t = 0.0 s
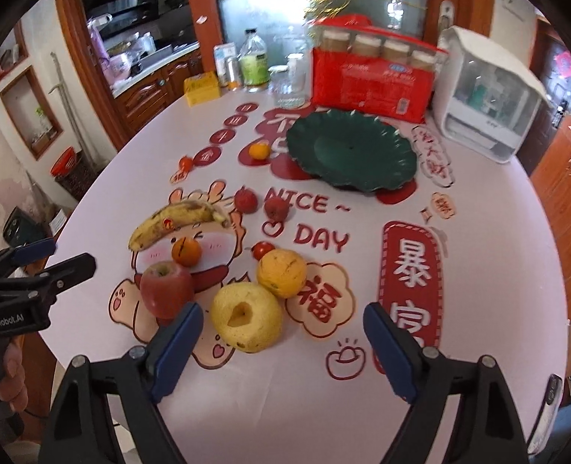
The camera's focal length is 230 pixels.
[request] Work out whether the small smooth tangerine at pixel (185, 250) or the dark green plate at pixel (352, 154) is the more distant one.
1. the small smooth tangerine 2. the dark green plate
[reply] 2. the dark green plate
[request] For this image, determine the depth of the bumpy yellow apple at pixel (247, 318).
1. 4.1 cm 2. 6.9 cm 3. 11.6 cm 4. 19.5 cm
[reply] 4. 19.5 cm
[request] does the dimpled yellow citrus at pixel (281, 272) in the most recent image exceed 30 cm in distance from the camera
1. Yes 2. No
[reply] 2. No
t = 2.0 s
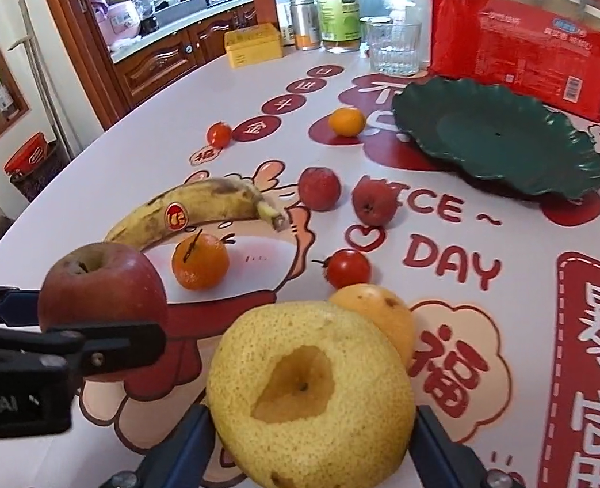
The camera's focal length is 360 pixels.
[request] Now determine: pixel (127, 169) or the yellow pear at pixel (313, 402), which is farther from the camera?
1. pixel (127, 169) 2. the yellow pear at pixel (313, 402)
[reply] 1. pixel (127, 169)
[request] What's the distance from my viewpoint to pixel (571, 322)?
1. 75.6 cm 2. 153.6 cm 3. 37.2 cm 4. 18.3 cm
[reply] 4. 18.3 cm
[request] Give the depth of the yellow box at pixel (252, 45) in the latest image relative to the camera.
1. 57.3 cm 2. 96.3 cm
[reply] 1. 57.3 cm
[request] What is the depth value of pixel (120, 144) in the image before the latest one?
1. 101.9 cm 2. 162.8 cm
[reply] 1. 101.9 cm
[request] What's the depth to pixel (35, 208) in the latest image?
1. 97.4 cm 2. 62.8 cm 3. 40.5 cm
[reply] 3. 40.5 cm
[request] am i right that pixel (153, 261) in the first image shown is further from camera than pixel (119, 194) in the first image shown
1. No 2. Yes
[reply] 1. No
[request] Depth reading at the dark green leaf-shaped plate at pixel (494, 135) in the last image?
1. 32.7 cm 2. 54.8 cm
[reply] 1. 32.7 cm
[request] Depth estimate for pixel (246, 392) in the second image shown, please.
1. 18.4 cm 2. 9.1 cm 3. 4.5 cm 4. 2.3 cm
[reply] 2. 9.1 cm
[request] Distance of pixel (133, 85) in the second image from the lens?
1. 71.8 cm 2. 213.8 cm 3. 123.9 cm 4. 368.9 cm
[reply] 3. 123.9 cm
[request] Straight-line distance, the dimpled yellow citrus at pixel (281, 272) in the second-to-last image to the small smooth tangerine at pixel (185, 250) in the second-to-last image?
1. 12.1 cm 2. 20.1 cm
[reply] 1. 12.1 cm
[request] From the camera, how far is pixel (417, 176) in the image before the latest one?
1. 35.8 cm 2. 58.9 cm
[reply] 1. 35.8 cm
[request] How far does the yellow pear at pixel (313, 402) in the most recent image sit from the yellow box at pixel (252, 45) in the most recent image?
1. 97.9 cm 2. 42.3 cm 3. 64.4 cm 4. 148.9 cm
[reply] 3. 64.4 cm
